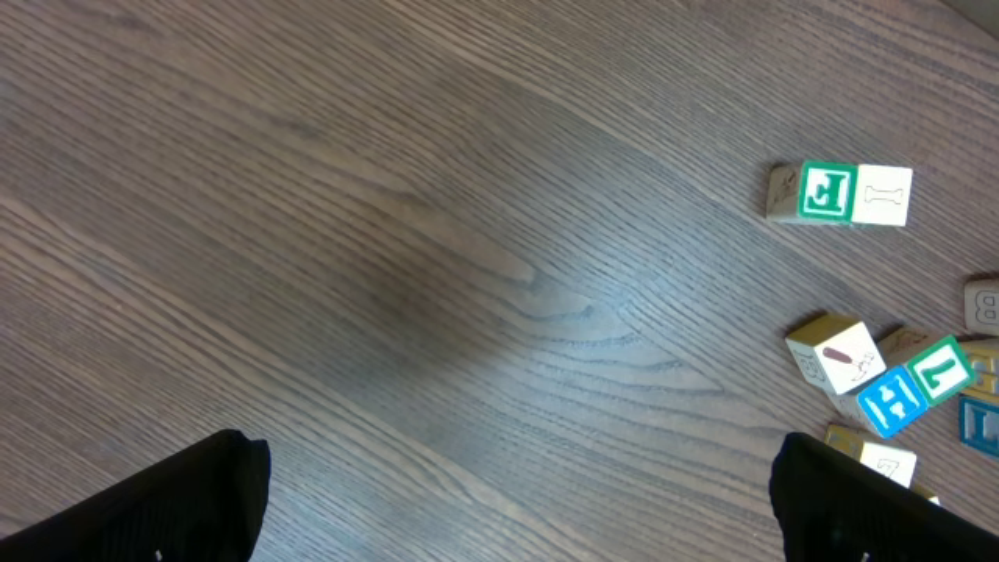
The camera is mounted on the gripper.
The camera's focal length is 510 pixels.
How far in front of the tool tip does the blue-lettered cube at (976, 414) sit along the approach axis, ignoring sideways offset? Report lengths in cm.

~16 centimeters.

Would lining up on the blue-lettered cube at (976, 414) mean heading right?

Yep.

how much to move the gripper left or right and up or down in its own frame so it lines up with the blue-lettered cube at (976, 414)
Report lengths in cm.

Right 27 centimeters / down 12 centimeters.

